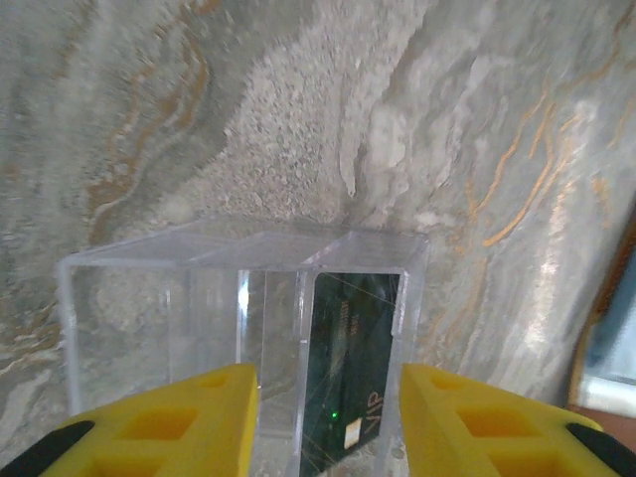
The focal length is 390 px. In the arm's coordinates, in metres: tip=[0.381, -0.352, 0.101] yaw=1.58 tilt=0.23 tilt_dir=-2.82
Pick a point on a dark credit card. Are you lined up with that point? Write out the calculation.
Dark credit card: pixel (354, 303)
Where the gripper would land: (336, 316)
Offset right in the picture ≈ 0.006 m
Offset up in the picture ≈ 0.002 m
Picture right, in the arm's axes = (cos(yaw), sin(yaw)) = (cos(1.58), sin(1.58)) = (-0.009, 1.000)
Picture up, in the arm's axes = (-sin(yaw), cos(yaw)) = (-1.000, -0.009)
Move = offset right * picture right + offset up * picture up = 0.006 * (-0.009, 1.000) + 0.002 * (-1.000, -0.009) = (-0.002, 0.006) m
New position = tip + move = (0.381, -0.352) + (-0.002, 0.006) = (0.379, -0.346) m
Length of the move = sqrt((-0.002)^2 + 0.006^2) = 0.006 m
Lined up (within 0.02 m)? 0.006 < 0.02, so yes
